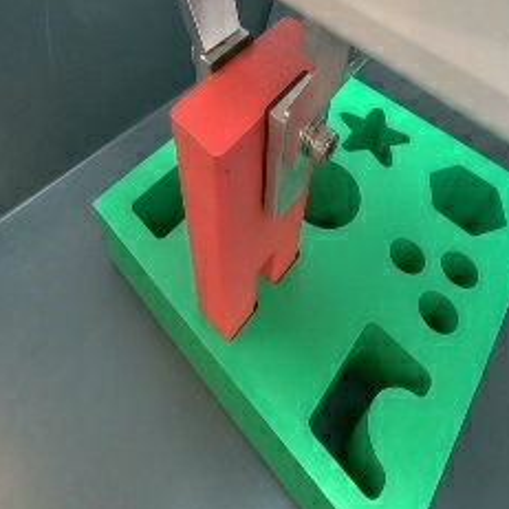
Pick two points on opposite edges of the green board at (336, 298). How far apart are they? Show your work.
Actual size ≈ 24.4 cm
Edge pixels: (213, 393), (504, 170)
Size in the image = √((504 - 213)² + (393 - 170)²) = 367 px
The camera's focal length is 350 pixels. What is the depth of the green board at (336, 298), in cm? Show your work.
Distance = focal length · actual size / size in the image = 350 · 24.4 / 367 = 23.3 cm
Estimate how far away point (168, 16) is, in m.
0.345
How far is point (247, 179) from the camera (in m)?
0.124
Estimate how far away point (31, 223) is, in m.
0.293
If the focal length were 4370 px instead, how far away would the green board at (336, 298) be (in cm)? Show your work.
Distance = focal length · actual size / size in the image = 4370 · 24.4 / 367 = 290.5 cm
